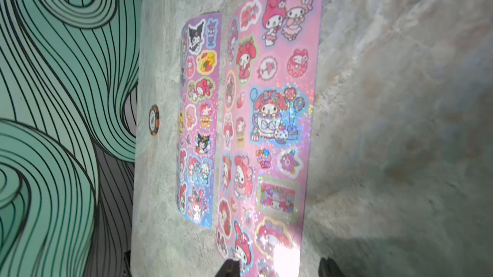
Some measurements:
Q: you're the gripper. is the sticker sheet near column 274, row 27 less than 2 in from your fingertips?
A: Nope
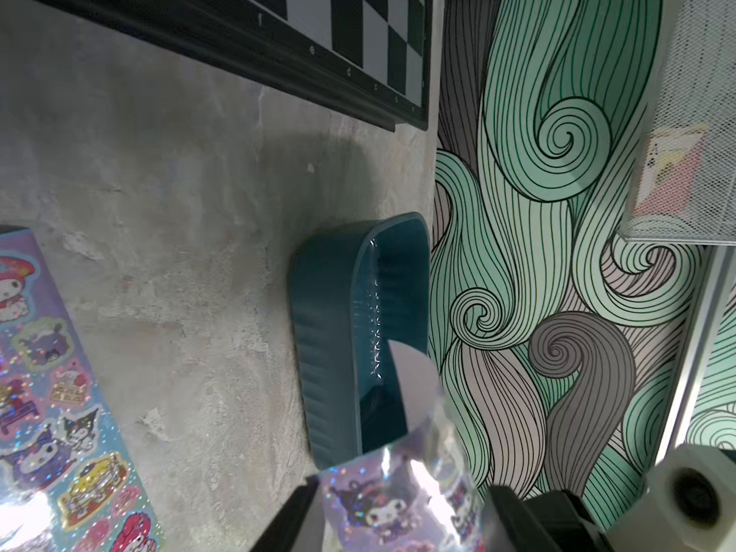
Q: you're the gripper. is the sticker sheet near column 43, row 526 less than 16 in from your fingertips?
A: Yep
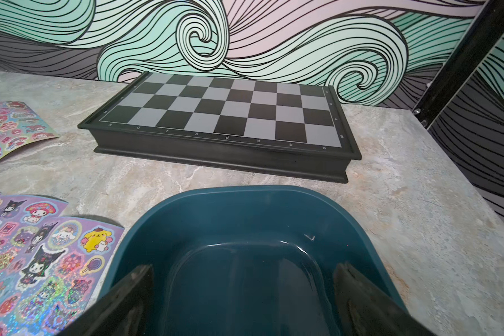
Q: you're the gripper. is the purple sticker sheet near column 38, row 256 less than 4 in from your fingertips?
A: Nope
